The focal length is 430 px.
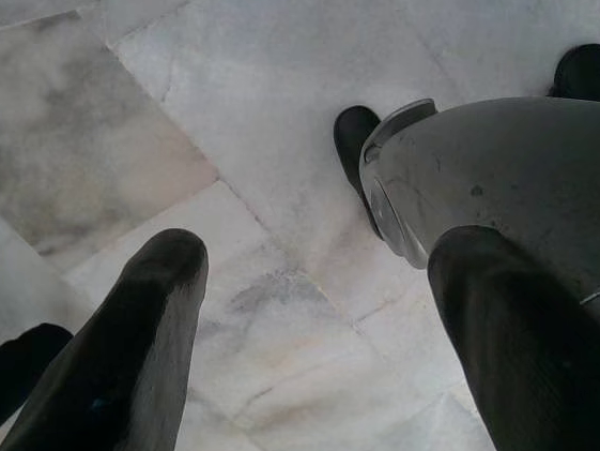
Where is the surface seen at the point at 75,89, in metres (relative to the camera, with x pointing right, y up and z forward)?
(-0.295, 0.178, 0.557)

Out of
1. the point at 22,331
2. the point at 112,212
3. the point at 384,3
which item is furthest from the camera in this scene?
the point at 22,331

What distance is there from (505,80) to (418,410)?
1.638 feet

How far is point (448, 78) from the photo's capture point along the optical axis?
55.4cm

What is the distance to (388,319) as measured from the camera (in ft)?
2.090

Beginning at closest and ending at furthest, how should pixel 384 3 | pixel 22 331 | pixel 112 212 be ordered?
1. pixel 384 3
2. pixel 112 212
3. pixel 22 331

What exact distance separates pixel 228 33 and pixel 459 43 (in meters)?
0.289

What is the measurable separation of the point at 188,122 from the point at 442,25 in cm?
34.4

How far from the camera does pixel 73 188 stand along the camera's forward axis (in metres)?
0.591

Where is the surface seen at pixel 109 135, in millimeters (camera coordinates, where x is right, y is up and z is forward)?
(-254, 120, 568)

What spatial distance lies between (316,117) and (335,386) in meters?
0.407

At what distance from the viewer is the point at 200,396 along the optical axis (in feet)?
2.215

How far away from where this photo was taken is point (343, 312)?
0.636 meters

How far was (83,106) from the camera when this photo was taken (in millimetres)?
561

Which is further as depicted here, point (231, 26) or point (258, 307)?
point (258, 307)

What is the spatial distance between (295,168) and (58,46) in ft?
1.128

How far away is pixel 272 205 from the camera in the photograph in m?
0.598

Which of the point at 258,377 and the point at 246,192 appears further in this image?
the point at 258,377

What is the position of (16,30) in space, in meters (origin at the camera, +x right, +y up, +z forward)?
(-0.363, 0.249, 0.542)

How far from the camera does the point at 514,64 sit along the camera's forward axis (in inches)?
21.59

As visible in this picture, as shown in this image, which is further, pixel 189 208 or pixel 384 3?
pixel 189 208

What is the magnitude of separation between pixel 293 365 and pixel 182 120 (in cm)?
39.5

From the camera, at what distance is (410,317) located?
25.01 inches
